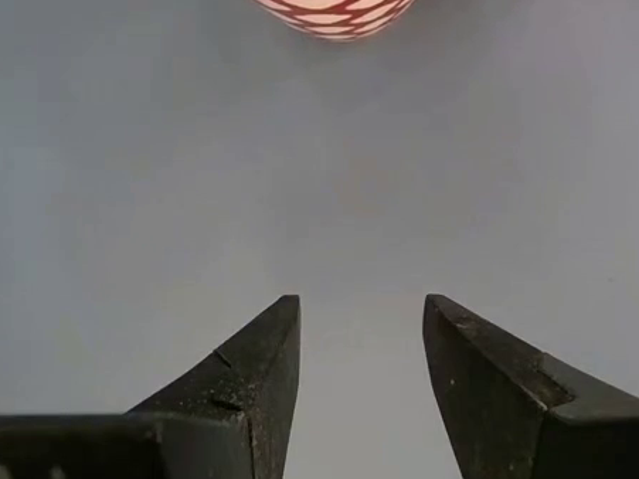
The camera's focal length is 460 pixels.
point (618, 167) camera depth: 20 cm
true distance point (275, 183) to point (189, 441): 19 cm
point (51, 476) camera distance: 3 cm
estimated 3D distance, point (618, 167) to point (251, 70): 17 cm
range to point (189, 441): 4 cm
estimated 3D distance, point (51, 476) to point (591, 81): 23 cm
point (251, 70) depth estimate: 21 cm
